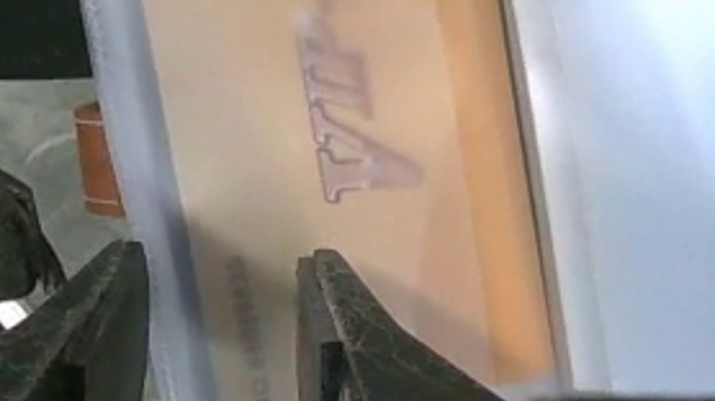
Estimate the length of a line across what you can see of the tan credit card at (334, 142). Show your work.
True span ≈ 5.4 cm
Endpoints: (175, 172), (516, 110)
Span in pixels = √((516 - 175)² + (172 - 110)²) = 347 px
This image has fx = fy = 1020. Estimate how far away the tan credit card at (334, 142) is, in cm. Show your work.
Distance from the camera = focal length · true span / span in pixels = 1020 · 5.4 / 347 = 15.9 cm
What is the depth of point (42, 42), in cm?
15.3
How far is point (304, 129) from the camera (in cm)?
15.1
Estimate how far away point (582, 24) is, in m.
0.148
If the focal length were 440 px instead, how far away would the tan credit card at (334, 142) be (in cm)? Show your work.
Distance from the camera = focal length · true span / span in pixels = 440 · 5.4 / 347 = 6.8 cm
